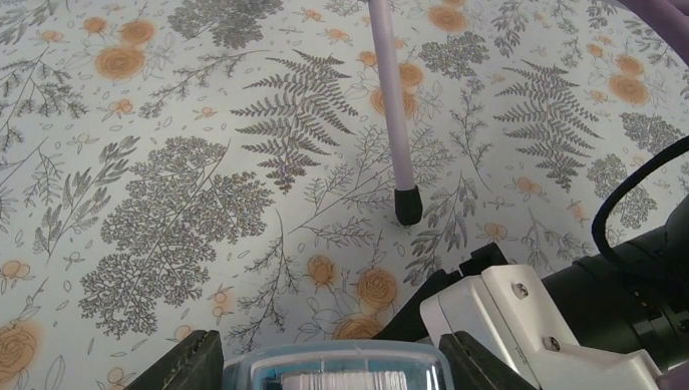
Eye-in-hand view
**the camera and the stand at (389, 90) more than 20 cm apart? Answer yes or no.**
yes

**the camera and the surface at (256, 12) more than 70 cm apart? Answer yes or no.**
no

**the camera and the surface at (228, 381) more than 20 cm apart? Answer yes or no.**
no

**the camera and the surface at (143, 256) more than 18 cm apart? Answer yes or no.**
yes

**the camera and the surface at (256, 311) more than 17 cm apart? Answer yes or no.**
yes

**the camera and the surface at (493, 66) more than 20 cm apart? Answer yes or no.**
yes

